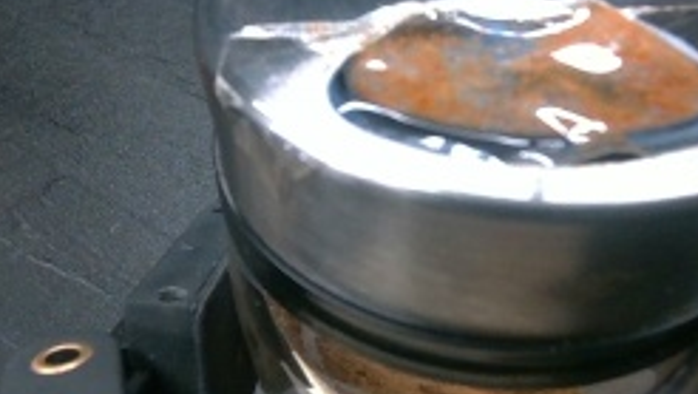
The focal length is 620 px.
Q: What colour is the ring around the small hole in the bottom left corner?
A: The ring is a gold or copper colour.
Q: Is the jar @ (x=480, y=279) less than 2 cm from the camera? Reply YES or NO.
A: NO
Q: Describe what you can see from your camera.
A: A round container with a shiny metallic lid fills most of the right side of the view, and the lid has a window-like area showing something orange-brown. Part of a dark gripper-like piece with a ringed hole is at the lower left, and a dark grey surface lies behind it.
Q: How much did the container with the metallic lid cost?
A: Can't tell from the photo.
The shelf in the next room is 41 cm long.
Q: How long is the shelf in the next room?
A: The shelf in the next room is 41 cm long.
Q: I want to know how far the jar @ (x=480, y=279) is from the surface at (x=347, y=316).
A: The distance is about 1.5 cm.
